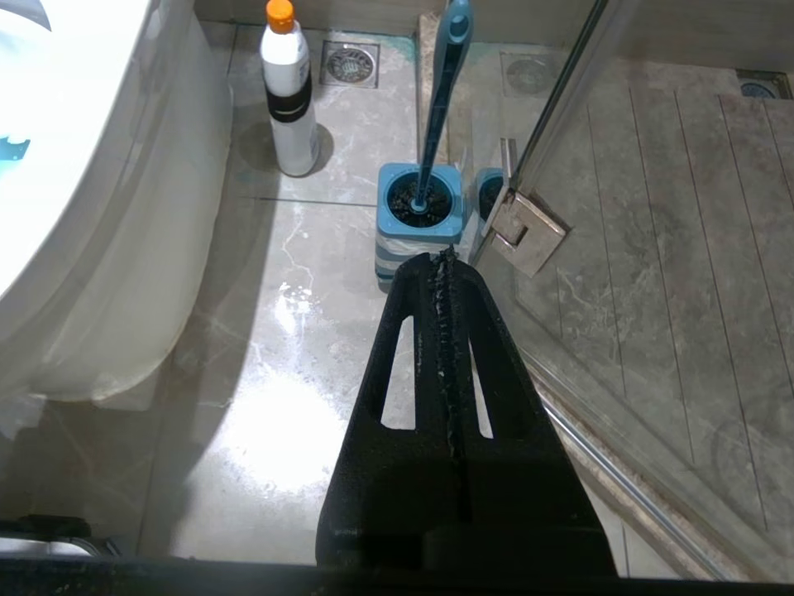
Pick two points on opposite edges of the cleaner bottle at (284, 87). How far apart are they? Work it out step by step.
Actual size ~ 6.0 cm
Edges: (266, 90), (311, 84)
Apparent size = sqrt((311 - 266)**2 + (90 - 84)**2) = 45 px
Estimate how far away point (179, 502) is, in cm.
65.6
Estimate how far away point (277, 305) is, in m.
0.755
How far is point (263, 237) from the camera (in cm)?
79.3
